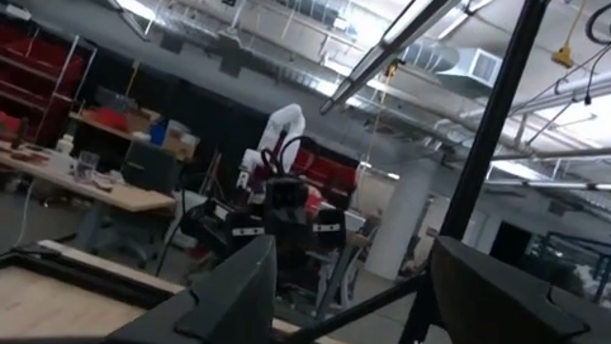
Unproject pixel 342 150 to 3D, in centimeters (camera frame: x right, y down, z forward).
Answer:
(44.6, -25.2, 487.9)

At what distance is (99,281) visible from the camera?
0.745 metres

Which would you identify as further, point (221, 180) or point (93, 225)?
point (221, 180)

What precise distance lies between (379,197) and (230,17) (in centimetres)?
263.2

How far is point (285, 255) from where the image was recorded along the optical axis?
1.985ft

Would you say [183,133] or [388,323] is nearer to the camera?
[388,323]

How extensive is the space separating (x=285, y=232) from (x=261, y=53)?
173.07 inches

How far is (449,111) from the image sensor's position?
4838mm

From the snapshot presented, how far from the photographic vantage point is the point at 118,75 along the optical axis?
4555 mm

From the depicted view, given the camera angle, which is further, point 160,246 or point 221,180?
point 221,180

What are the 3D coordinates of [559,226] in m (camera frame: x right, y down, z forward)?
(2.965, 0.635, 4.639)

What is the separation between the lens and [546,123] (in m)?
4.386

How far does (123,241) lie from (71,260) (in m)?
3.174

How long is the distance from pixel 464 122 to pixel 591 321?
5268 mm

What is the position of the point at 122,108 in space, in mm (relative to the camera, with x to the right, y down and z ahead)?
(-1916, -661, 4373)

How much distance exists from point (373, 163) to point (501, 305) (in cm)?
491.6

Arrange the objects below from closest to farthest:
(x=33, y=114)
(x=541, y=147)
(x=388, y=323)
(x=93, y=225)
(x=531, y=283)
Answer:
(x=531, y=283), (x=93, y=225), (x=388, y=323), (x=33, y=114), (x=541, y=147)

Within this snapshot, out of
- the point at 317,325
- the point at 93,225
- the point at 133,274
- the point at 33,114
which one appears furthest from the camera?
the point at 33,114

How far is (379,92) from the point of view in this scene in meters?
4.860

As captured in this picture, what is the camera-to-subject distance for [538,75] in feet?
12.033

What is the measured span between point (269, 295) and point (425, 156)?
5159 millimetres

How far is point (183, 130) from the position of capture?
14.436ft

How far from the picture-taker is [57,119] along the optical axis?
4279mm
